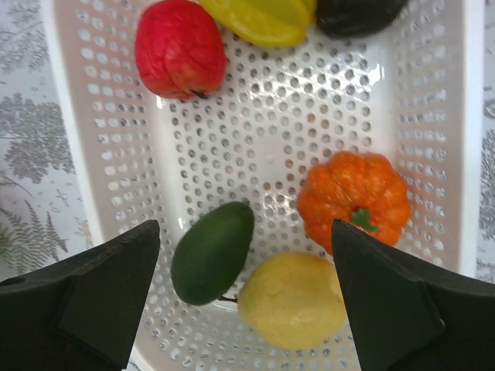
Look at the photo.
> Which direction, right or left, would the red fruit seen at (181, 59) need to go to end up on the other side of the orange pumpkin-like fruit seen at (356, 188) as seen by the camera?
right
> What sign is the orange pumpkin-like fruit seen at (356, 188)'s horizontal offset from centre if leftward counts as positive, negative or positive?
negative
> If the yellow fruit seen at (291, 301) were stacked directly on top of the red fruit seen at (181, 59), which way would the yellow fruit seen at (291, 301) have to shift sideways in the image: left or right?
left
